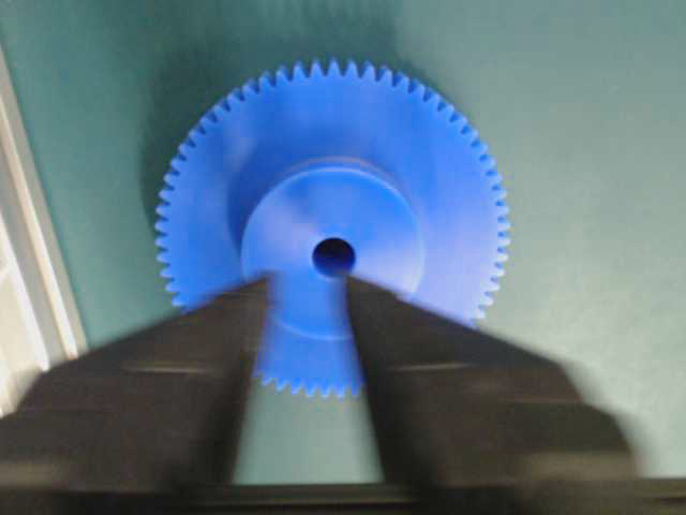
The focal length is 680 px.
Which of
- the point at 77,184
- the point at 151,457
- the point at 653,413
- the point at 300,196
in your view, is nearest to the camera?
the point at 151,457

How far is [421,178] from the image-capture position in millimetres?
195

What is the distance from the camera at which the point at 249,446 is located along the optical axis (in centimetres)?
12.7

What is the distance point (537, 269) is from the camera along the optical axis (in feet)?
0.726

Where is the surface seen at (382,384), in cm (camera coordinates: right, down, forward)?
(0.7, 1.8, 9.2)

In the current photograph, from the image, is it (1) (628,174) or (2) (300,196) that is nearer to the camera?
(2) (300,196)

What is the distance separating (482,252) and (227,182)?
78 millimetres

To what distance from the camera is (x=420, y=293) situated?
207 mm

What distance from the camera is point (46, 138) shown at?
0.204 m

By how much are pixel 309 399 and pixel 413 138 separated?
0.101 m

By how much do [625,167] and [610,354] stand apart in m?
0.066

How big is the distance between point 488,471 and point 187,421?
0.039 meters

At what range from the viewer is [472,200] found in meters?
0.198

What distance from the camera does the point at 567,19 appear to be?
0.193 metres

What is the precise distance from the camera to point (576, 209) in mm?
214

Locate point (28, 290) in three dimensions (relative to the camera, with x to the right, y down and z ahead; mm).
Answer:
(-85, 10, 191)

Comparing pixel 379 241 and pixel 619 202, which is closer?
pixel 379 241
